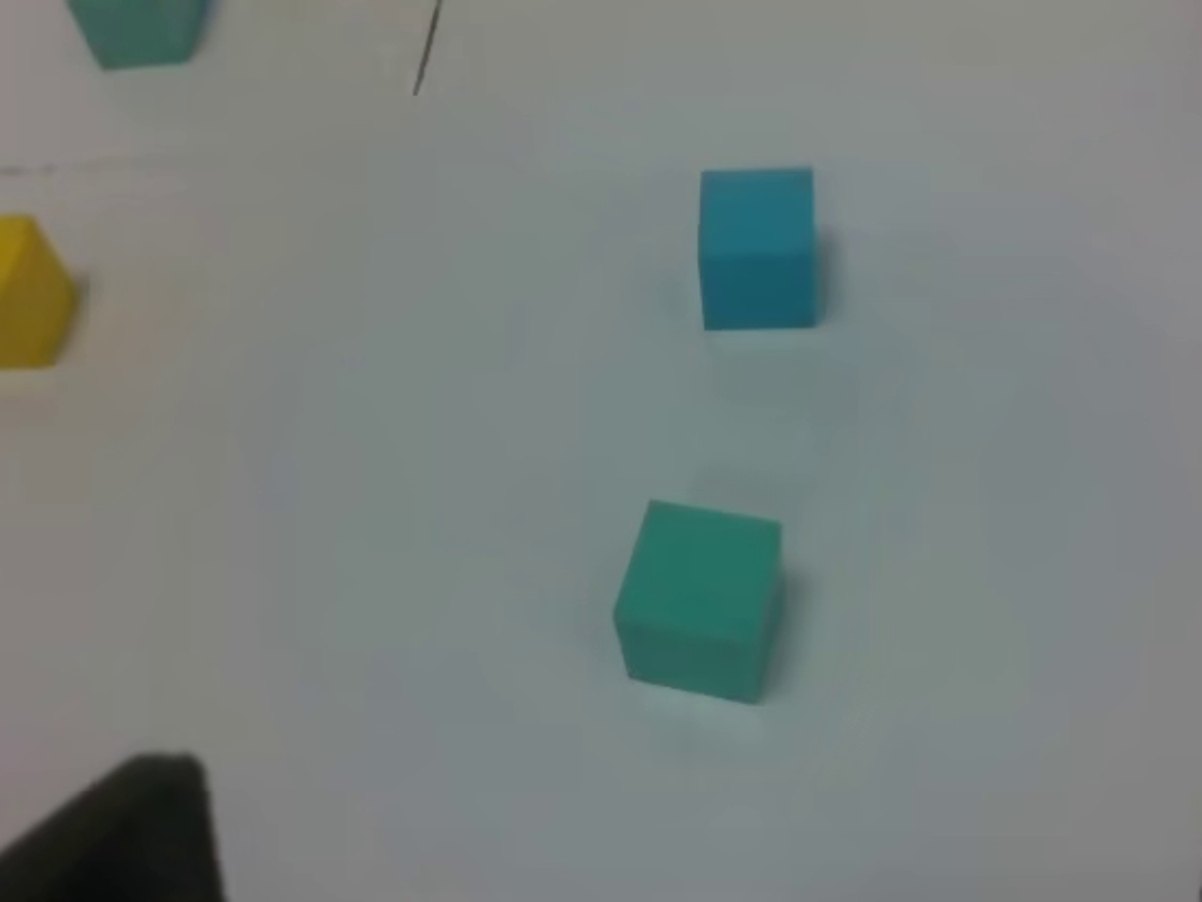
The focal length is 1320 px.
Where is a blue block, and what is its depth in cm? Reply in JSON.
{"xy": [755, 211], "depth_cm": 45.5}
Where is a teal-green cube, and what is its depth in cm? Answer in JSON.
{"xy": [703, 585], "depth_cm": 36.5}
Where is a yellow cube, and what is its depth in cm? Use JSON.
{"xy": [16, 298], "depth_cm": 47.7}
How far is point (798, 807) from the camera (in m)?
0.37
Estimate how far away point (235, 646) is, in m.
0.41
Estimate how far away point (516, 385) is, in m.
0.47
